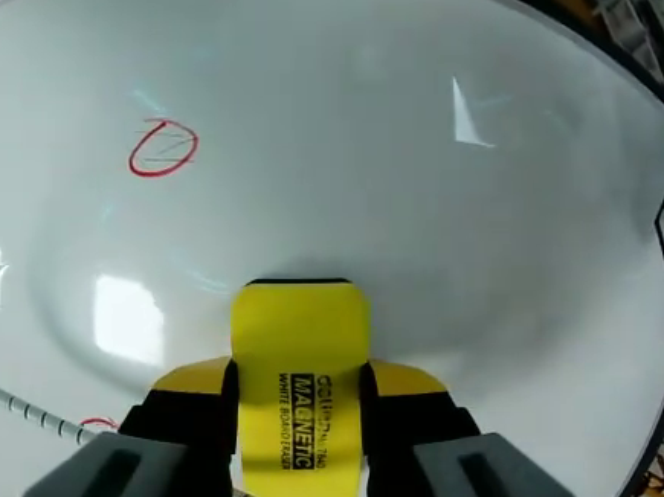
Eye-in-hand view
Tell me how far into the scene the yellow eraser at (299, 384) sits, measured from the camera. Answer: 3.9 in
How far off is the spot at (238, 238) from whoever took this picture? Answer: 5.2 in
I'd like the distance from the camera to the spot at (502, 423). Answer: 5.7 in
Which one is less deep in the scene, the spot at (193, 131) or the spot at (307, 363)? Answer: The spot at (307, 363)
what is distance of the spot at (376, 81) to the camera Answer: 5.5 in
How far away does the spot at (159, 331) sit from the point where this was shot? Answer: 5.0 in
